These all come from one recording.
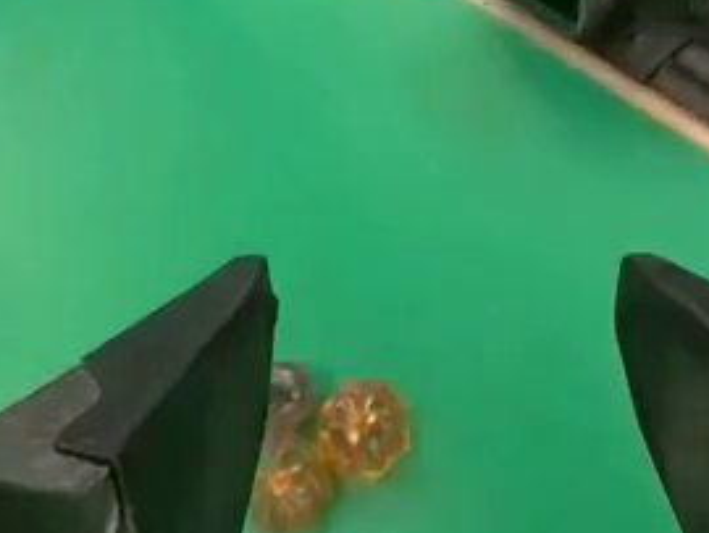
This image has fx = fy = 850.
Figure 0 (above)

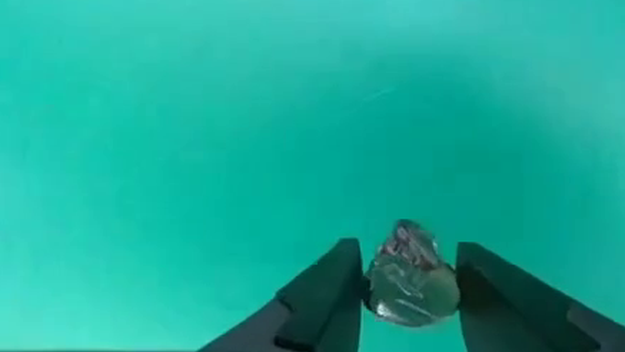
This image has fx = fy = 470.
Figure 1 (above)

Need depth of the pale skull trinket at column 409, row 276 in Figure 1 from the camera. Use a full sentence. The z-distance from the camera to the pale skull trinket at column 409, row 276 in Figure 1 is 9 centimeters.
